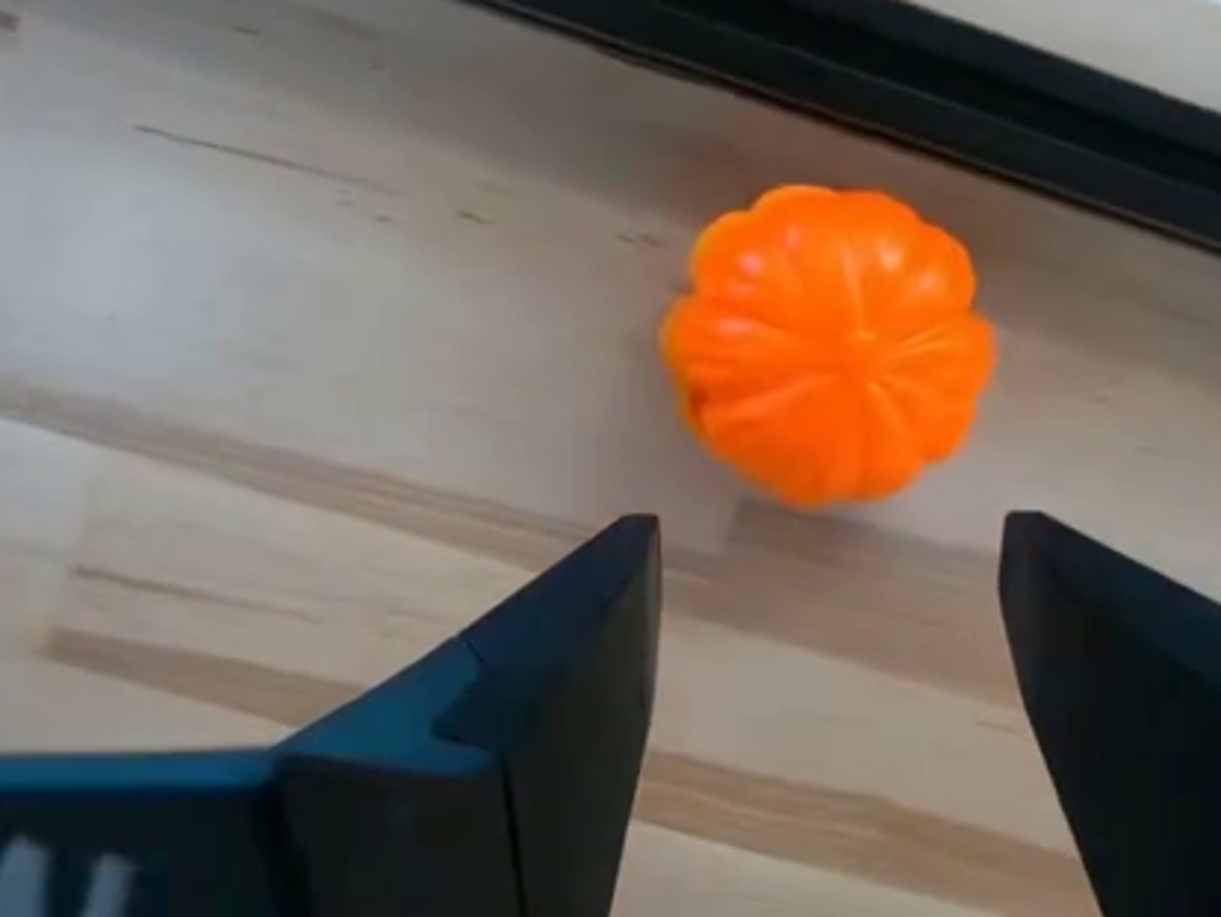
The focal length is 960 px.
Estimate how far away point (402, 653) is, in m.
0.183
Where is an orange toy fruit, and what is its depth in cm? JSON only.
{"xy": [830, 343], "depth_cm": 14.5}
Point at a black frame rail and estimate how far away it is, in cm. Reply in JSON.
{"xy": [971, 75], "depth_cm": 17.0}
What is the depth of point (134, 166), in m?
0.169
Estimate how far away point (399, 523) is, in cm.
18.0
